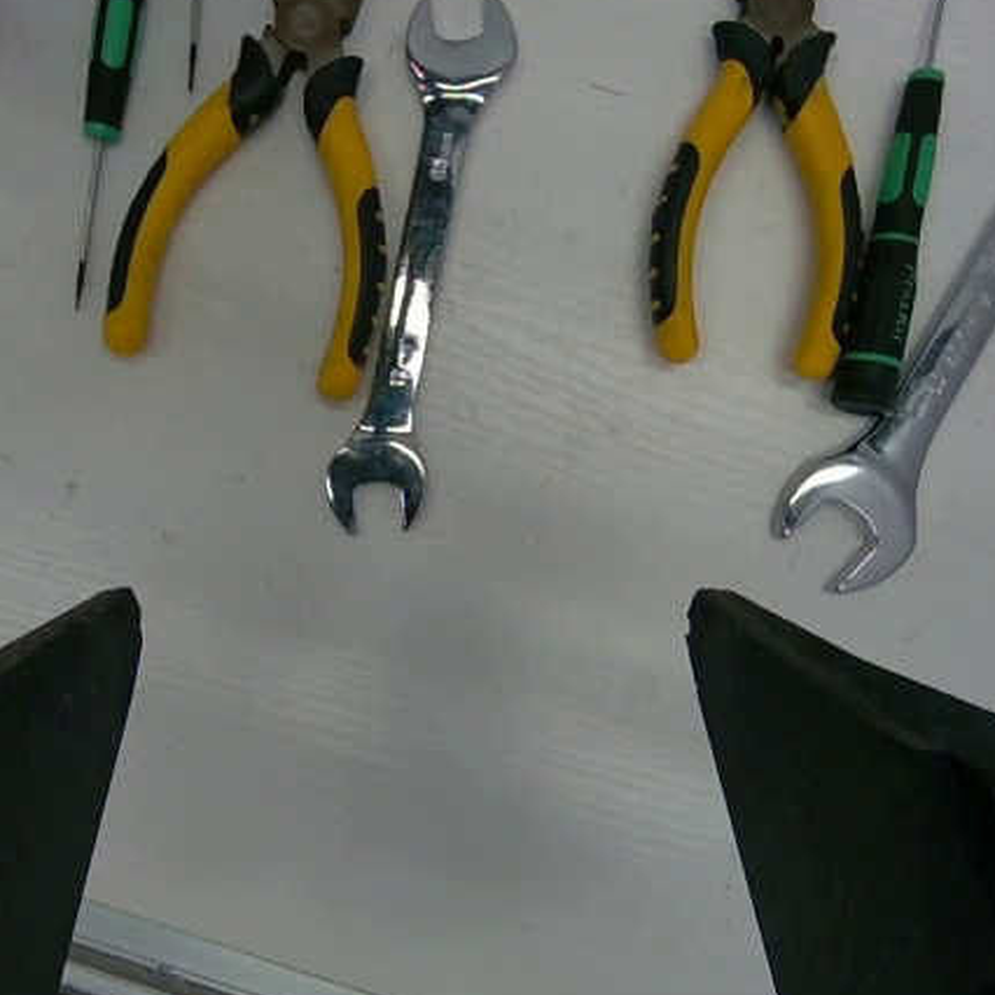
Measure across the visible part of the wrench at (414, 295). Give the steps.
True size ~ 12.9 cm
Endpoints: (380, 481), (462, 40)
Size in the image = sqrt((462 - 380)**2 + (481 - 40)**2) = 449 px
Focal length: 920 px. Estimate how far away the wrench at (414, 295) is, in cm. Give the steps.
Depth = focal length * true size / size in the image = 920 * 12.9 / 449 = 26.4 cm
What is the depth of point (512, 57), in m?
0.262
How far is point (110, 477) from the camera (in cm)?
26.7
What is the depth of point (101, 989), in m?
0.269
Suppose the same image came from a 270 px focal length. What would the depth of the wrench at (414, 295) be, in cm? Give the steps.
Depth = focal length * true size / size in the image = 270 * 12.9 / 449 = 7.8 cm
